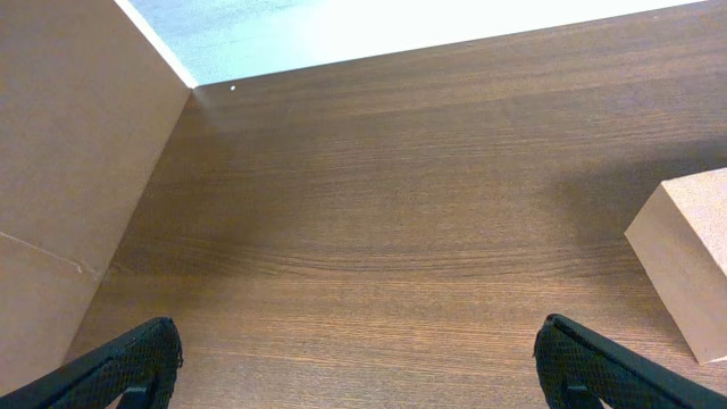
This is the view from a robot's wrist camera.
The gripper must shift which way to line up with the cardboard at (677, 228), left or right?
right
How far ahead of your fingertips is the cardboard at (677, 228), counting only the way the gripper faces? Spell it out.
nineteen centimetres
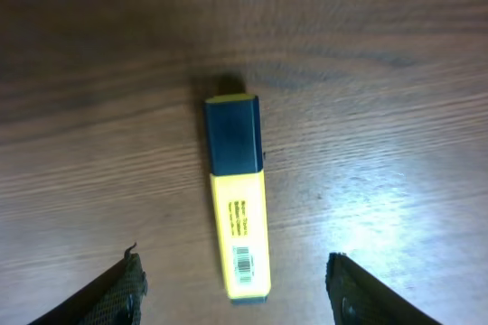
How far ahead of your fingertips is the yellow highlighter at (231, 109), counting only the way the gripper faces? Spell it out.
five centimetres
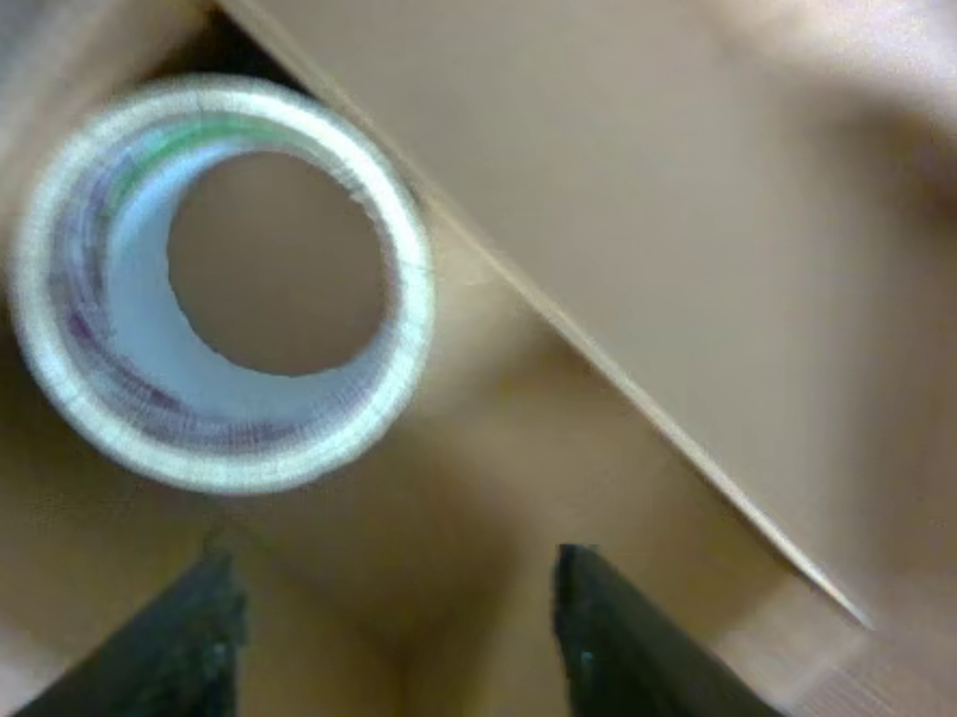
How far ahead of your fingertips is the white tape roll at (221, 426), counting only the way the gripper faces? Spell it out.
nine centimetres
